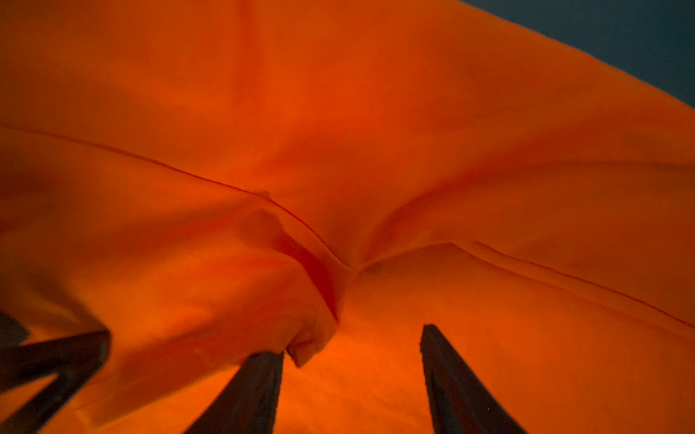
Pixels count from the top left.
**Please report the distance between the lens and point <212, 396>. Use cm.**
12.5

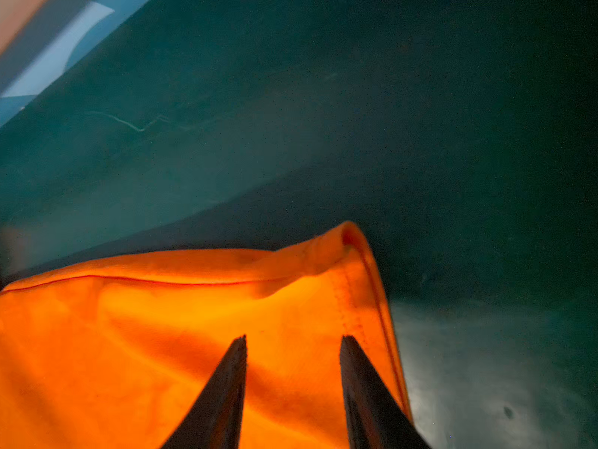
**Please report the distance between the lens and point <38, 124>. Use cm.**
18.5

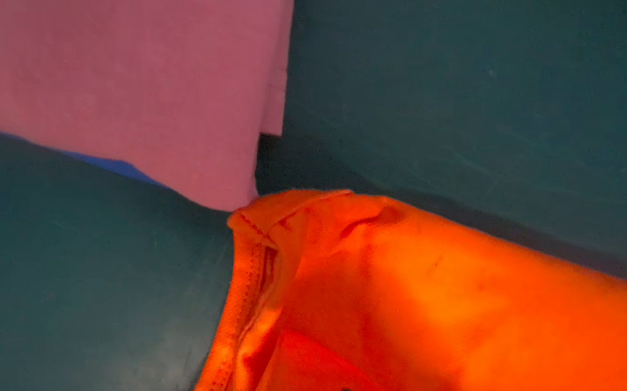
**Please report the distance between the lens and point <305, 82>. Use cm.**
14.0

